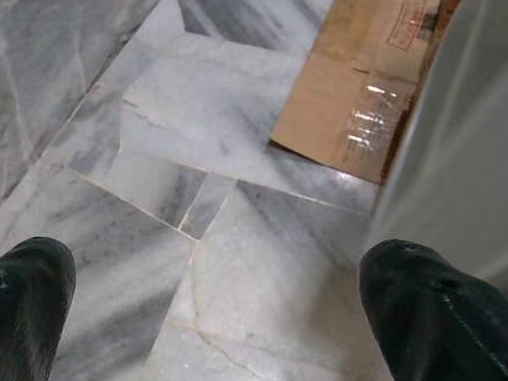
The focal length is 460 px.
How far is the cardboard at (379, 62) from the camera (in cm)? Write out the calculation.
Real size ≈ 21.7 cm
Edge pixels: (316, 40), (419, 77)
Size in pixels = sqrt((419 - 316)^2 + (77 - 40)^2) = 109 px
Distance from the camera = focal length * real size / size in pixels = 460 * 21.7 / 109 = 91.6 cm
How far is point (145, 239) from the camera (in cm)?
80.1
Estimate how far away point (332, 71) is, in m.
0.917
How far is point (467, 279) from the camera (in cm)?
7.5
